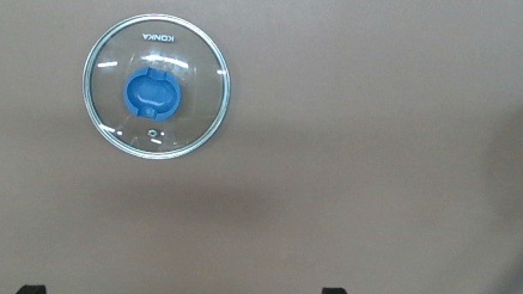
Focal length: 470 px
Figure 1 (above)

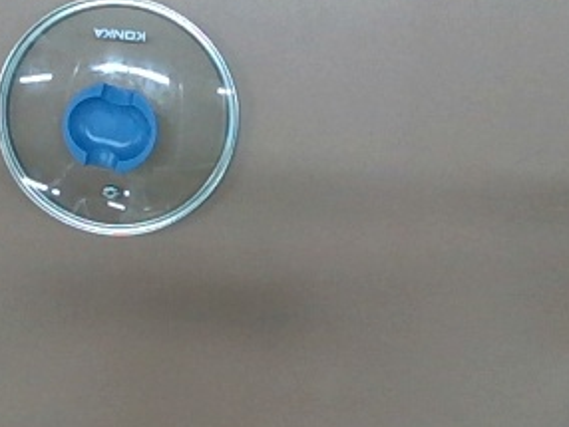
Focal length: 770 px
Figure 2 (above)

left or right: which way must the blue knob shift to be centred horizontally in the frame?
right
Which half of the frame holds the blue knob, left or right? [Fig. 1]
left
